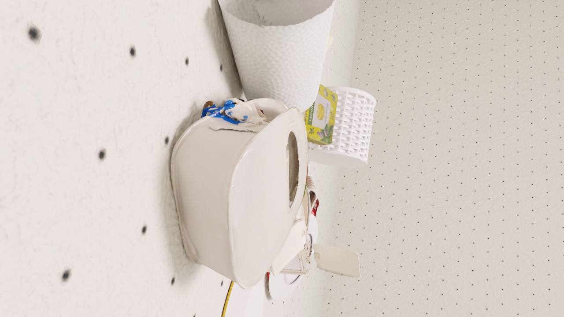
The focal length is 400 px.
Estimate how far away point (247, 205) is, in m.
0.422
